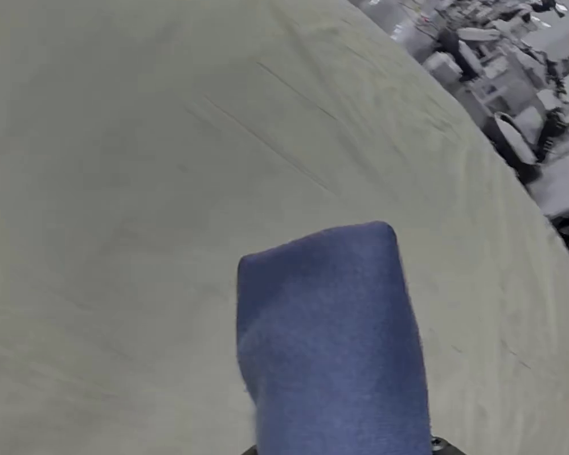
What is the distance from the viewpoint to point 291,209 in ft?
1.063

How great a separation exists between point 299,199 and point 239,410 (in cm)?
21.0

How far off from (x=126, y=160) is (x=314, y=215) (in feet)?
0.619

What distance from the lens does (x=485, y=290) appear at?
45.9 cm

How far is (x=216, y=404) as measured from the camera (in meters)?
0.204

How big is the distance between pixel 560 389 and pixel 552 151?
12.032 ft

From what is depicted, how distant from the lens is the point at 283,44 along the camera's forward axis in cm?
47.5

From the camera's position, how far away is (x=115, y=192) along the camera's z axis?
24.2 cm

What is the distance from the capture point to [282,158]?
0.352 metres

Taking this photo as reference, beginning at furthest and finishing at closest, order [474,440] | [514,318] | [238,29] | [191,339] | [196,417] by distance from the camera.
[514,318] → [238,29] → [474,440] → [191,339] → [196,417]

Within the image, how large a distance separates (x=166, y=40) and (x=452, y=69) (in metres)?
3.342

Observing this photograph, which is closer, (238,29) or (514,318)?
(238,29)

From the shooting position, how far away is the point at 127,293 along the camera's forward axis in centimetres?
21.3

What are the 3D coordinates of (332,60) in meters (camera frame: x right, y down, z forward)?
(0.071, -0.301, 0.536)

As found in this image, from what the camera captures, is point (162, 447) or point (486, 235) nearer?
point (162, 447)

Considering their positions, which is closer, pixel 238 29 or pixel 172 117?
pixel 172 117

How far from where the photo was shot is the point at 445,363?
33.3 centimetres

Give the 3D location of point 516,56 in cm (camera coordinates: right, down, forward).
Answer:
(271.4, -235.3, 306.0)

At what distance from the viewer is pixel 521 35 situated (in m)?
2.739

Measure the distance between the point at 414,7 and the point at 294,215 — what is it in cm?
554.1

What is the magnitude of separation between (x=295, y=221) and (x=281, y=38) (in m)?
0.343

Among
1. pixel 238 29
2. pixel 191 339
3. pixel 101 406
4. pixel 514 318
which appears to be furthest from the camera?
pixel 514 318

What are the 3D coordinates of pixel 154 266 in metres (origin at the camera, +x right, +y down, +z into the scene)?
(-0.098, 0.026, 0.232)
